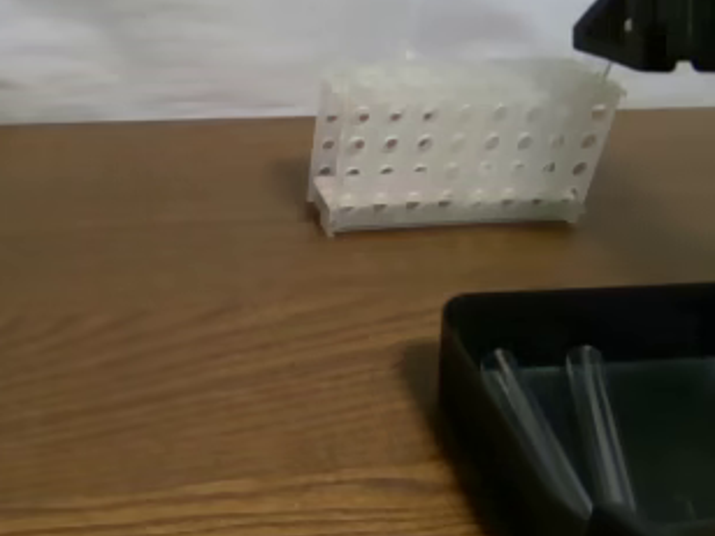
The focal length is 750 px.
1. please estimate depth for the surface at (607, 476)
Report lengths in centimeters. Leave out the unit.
34.3
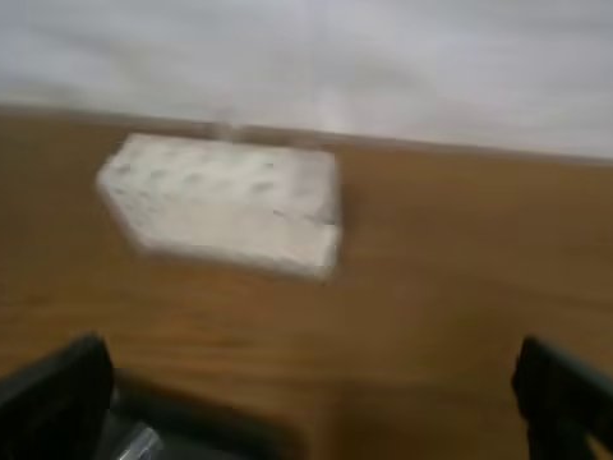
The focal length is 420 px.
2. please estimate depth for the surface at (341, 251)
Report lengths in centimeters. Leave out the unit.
40.7
